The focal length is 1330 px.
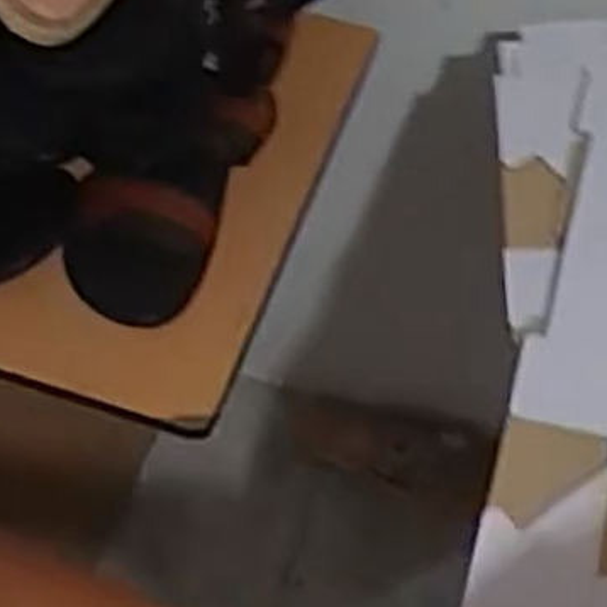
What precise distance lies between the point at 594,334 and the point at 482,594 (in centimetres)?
18.8

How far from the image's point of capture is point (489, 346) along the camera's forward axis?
1.539 meters

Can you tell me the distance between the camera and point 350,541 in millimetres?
1731

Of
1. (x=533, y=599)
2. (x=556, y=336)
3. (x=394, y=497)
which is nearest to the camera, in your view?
(x=533, y=599)

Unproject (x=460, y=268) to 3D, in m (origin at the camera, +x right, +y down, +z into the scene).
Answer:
(0.171, -0.038, 1.446)

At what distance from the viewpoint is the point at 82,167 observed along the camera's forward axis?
99.6 centimetres

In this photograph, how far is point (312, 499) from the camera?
5.759ft

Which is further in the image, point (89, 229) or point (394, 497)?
point (394, 497)

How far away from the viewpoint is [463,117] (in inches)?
49.29

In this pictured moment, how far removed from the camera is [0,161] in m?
0.972

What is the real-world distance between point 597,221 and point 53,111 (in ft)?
1.284

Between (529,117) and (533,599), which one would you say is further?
(529,117)

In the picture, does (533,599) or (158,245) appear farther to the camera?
(158,245)

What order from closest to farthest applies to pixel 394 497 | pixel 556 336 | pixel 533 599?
pixel 533 599
pixel 556 336
pixel 394 497

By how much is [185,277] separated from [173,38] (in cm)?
17.0

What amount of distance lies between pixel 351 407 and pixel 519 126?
2.758 ft

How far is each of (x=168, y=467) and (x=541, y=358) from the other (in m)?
1.009

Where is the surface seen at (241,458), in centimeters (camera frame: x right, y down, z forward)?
(-8.2, 20.7, 179.1)

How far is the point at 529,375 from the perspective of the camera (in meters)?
0.876

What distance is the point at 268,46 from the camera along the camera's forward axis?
1.038 meters

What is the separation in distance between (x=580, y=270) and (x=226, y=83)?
0.302 metres

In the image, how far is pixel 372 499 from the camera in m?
1.731

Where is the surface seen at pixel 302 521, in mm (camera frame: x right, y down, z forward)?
(-1, 284, 1752)
